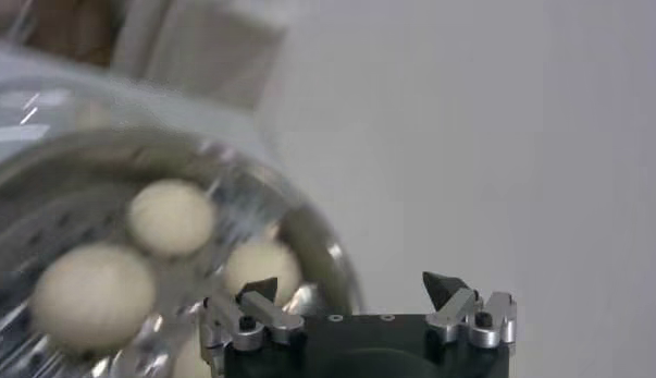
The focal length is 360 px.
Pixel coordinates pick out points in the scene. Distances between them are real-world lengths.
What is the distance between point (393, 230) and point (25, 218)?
1.505 feet

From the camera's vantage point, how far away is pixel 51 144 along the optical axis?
271 millimetres

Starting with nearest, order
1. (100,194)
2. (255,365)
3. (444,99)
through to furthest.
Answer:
(255,365) < (100,194) < (444,99)

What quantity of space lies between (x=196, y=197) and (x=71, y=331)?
14.3 centimetres

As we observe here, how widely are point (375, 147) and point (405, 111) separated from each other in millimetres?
79

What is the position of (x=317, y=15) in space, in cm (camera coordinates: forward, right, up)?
(78.7, -2.3, 37.3)

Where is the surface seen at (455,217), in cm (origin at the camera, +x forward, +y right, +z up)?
(51.4, 18.4, -4.1)

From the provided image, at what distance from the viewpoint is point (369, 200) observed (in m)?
0.63

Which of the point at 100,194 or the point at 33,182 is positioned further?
the point at 100,194

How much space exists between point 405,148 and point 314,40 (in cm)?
35.4

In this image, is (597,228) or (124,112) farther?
(124,112)

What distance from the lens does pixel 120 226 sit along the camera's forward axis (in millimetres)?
330

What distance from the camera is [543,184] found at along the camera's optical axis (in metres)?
0.44

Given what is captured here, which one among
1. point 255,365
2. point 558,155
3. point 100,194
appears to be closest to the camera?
point 255,365

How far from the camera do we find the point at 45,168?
27.3cm

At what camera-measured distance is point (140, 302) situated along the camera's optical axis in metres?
0.26

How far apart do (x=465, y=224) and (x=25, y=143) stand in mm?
627

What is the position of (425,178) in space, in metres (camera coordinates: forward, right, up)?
(0.555, 0.152, 0.017)

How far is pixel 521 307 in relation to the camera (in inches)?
17.17

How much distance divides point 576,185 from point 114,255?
47.2 cm

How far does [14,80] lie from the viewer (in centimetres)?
57.9

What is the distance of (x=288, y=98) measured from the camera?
0.82 meters

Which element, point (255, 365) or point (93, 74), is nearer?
point (255, 365)
